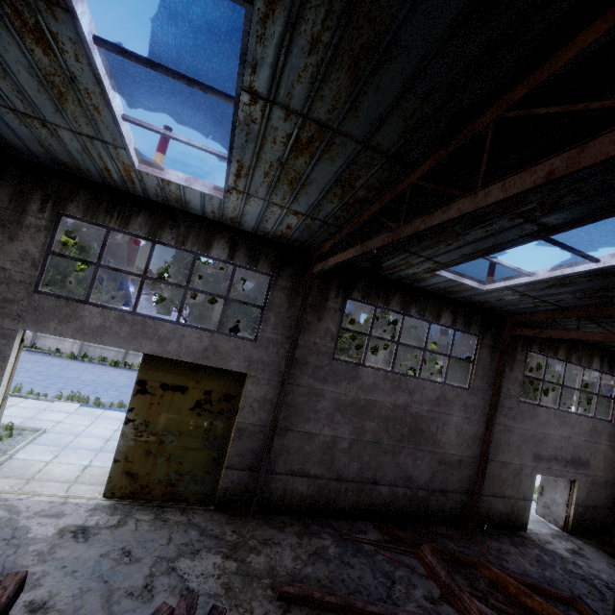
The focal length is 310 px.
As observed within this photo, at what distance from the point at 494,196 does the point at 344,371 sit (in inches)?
288

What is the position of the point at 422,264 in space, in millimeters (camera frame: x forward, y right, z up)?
(8680, 3241, 1207)

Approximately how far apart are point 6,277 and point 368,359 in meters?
33.0

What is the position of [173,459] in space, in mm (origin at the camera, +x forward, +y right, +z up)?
(8508, -3709, -4214)

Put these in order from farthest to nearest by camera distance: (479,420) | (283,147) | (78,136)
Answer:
1. (479,420)
2. (78,136)
3. (283,147)

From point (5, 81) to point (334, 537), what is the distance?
40.2 ft

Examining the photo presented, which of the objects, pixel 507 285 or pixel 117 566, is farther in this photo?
pixel 507 285

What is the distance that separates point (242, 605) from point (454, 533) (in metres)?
7.97

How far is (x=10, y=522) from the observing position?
21.6ft

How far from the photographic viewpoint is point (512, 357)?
11812mm

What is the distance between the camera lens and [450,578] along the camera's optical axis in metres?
4.97

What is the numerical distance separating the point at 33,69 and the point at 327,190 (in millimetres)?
4889

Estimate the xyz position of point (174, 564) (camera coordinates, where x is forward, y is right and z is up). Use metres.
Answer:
(6.55, -2.83, -5.47)

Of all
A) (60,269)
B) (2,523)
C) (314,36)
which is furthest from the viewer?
(60,269)

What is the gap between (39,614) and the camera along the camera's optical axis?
498 centimetres

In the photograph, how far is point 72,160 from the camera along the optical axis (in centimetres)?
706

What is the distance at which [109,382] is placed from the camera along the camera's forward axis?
58.7 feet

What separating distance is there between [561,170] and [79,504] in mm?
11043

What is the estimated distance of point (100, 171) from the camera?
728 cm

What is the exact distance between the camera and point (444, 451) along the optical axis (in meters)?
10.9

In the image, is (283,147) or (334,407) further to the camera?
(334,407)

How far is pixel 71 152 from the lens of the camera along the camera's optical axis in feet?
22.0

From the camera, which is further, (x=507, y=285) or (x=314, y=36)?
(x=507, y=285)
